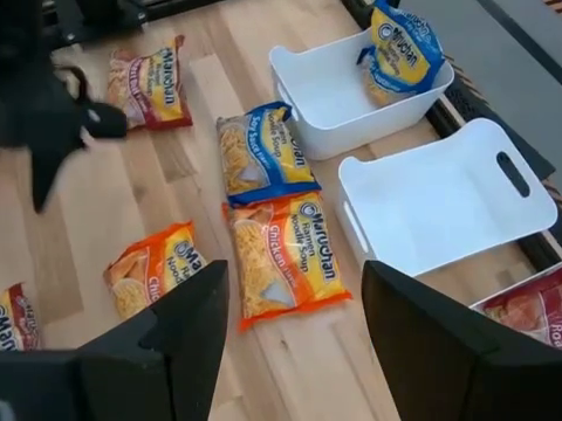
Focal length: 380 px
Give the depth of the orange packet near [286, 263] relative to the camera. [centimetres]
approximately 40.2 cm
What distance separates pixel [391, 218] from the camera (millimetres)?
approximately 467 mm
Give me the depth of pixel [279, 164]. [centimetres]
approximately 44.1 cm
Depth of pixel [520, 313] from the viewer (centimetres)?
approximately 39.3 cm
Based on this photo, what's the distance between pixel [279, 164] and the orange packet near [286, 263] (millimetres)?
approximately 117 mm
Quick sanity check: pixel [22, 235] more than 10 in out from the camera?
yes
